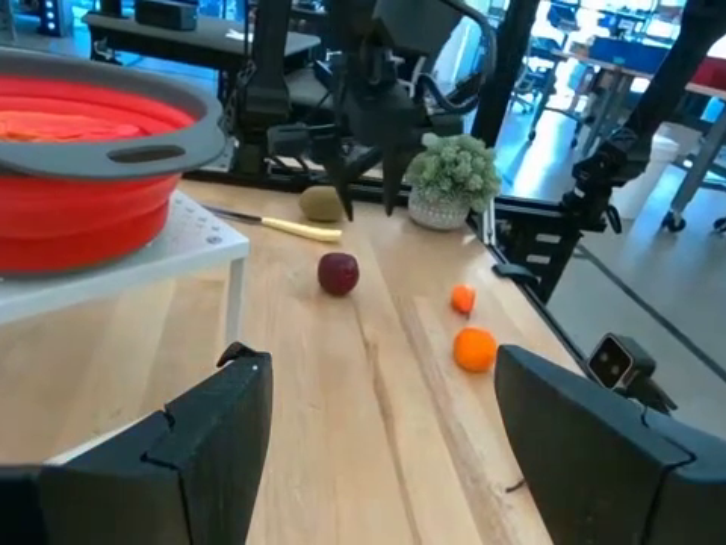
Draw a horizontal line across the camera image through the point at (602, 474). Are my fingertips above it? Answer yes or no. Yes.
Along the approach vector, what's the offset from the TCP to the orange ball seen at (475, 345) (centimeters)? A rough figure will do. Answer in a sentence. Along the tool axis, the orange ball seen at (475, 345) sits beyond the tool tip by 32 centimeters.
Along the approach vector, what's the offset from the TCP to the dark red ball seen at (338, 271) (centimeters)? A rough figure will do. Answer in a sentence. Along the tool axis, the dark red ball seen at (338, 271) sits beyond the tool tip by 40 centimeters.
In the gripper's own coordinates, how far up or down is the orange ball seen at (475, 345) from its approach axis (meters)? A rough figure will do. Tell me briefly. Move the gripper 0.16 meters down.
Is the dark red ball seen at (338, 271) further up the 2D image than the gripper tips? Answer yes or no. Yes.
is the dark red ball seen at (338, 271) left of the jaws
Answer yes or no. Yes
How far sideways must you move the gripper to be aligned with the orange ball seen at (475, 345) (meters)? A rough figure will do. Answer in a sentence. The lateral shift required before the jaws line up with the orange ball seen at (475, 345) is 0.12 meters right.
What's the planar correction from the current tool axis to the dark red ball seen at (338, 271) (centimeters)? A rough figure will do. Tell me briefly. Go 1 centimeter left and 12 centimeters down.
